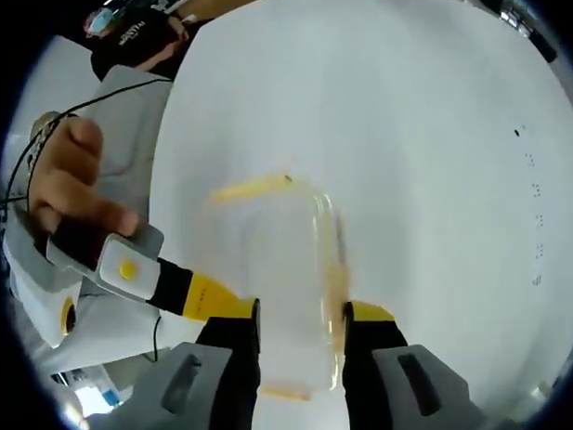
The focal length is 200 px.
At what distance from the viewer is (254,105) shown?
22.6cm

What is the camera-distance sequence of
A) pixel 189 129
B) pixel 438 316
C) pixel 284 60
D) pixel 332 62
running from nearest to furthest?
pixel 438 316, pixel 332 62, pixel 284 60, pixel 189 129

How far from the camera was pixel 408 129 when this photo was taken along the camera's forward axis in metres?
0.164

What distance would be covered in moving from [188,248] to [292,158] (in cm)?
18.0

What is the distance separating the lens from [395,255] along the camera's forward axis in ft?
0.535

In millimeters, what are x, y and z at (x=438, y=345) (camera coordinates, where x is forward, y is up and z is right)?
(133, -147, 168)

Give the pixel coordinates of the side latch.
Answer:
(333, 268)

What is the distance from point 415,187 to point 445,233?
0.057 m

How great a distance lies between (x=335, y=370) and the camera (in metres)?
0.170

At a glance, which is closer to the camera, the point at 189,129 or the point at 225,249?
the point at 225,249

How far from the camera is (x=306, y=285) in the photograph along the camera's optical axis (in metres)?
0.189

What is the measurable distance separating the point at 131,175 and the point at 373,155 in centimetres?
41.8

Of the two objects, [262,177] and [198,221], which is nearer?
[262,177]

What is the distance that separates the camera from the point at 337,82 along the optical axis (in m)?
0.193

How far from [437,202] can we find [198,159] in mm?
297

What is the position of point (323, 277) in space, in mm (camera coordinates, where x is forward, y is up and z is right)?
(184, -61, 36)

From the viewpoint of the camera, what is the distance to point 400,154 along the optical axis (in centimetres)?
16.7

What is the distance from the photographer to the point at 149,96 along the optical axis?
0.954 feet
